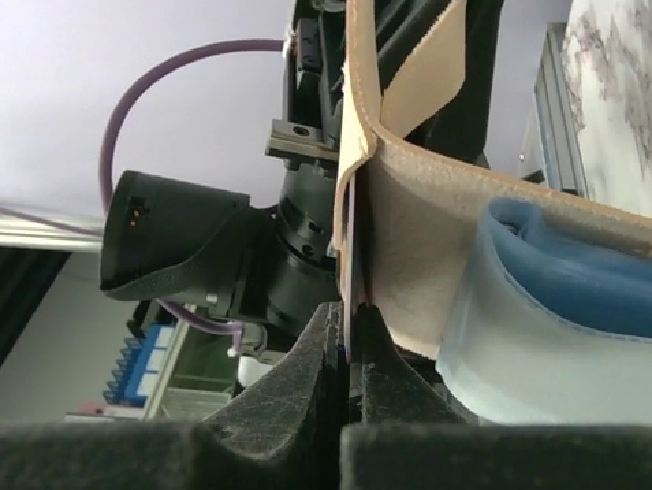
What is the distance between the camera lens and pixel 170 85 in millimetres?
634

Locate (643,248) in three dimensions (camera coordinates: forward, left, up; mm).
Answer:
(96, -54, -1)

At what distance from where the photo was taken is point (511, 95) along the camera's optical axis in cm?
57.0

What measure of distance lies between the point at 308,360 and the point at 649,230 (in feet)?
0.200

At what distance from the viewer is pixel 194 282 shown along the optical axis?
10.71 inches

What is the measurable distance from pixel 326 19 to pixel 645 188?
0.537 ft

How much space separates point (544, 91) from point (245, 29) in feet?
0.936

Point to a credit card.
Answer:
(350, 271)

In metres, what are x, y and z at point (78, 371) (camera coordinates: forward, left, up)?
(2.763, 1.106, -0.569)

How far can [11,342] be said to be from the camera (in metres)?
2.955

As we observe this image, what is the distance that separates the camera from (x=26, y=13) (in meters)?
0.600

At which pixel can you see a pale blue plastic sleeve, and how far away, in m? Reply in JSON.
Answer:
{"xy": [639, 346], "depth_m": 0.104}

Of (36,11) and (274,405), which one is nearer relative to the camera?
(274,405)

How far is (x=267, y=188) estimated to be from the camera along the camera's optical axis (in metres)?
0.720

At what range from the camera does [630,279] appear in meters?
0.096

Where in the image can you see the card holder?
(406,223)

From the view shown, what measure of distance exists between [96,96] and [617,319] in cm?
65.7

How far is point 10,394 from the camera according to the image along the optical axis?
2.779 meters

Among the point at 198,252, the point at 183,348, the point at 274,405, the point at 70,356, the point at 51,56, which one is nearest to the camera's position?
the point at 274,405

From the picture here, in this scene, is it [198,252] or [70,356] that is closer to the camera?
[198,252]
